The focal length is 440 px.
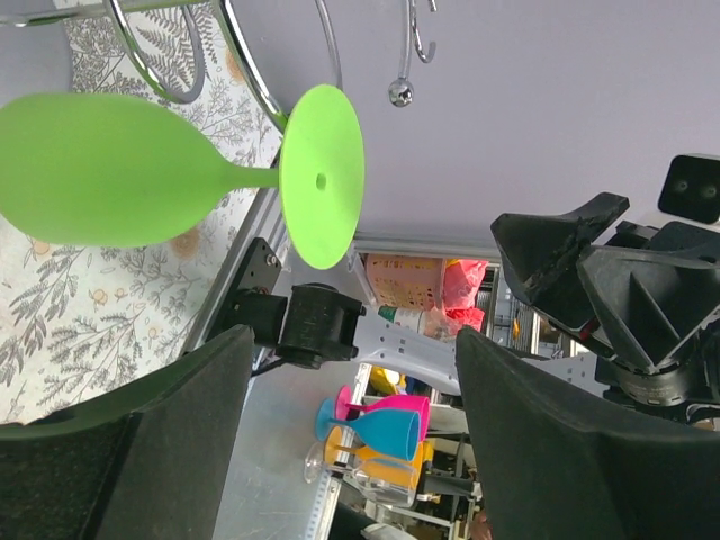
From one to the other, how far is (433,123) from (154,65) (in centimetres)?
36.0

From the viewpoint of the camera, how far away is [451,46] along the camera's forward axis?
1.668ft

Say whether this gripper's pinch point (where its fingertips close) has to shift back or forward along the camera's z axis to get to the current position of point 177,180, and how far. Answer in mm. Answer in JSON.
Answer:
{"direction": "forward", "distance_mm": 53}

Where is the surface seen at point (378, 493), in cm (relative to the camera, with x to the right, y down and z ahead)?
(2.7, 37.9, 75.8)

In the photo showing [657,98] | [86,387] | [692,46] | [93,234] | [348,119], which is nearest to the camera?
[348,119]

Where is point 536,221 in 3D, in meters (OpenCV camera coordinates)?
(0.108, -0.034, 0.271)

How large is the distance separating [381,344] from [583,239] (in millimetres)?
258

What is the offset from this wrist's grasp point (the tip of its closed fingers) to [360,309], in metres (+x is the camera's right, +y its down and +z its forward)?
(0.001, 0.019, 0.329)

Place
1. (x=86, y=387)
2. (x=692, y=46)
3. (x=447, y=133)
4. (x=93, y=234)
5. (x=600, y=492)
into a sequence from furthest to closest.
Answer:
(x=447, y=133) > (x=692, y=46) > (x=86, y=387) > (x=93, y=234) > (x=600, y=492)

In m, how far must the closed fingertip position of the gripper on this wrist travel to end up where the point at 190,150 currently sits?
0.122

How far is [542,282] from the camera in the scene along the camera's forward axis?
295 millimetres

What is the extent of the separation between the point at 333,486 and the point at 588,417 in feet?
2.943

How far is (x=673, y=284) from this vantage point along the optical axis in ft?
0.768

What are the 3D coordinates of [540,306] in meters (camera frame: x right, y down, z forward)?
(0.120, 0.021, 0.294)

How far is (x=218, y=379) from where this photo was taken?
0.376ft

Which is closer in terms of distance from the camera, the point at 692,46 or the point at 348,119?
the point at 348,119

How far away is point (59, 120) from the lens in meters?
0.201

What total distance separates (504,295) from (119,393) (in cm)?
365.0

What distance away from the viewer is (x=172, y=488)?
0.286 ft

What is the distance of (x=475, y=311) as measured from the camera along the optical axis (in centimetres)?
96.5

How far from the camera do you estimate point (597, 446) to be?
6.0 cm

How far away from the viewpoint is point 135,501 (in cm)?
7.3

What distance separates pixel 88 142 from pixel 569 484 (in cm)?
22.3

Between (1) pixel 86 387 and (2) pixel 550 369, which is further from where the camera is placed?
(2) pixel 550 369

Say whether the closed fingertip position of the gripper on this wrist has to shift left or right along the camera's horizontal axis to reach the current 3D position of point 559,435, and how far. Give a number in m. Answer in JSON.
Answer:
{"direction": "right", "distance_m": 0.037}

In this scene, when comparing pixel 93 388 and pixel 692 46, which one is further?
pixel 692 46

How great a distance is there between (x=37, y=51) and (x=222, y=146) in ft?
0.682
